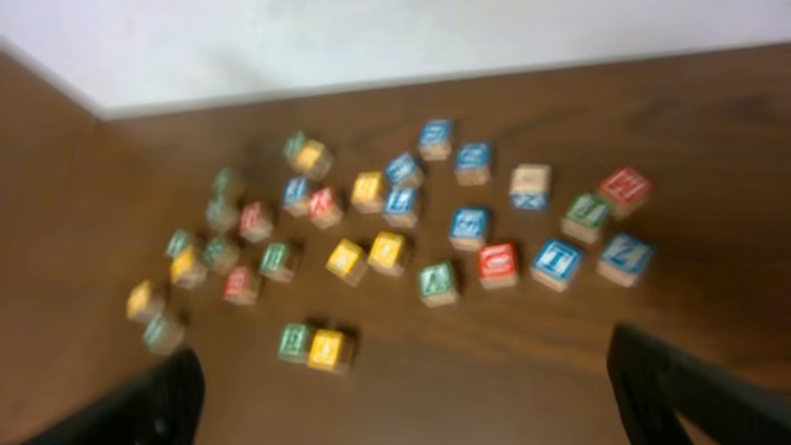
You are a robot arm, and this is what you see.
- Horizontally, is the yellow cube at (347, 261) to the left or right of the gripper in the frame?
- Left.
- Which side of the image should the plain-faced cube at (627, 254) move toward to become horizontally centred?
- Left.
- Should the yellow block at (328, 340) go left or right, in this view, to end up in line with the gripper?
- Right.
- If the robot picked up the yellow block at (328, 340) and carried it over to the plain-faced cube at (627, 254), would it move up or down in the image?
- Up.
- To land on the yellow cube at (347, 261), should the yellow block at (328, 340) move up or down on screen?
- Up.
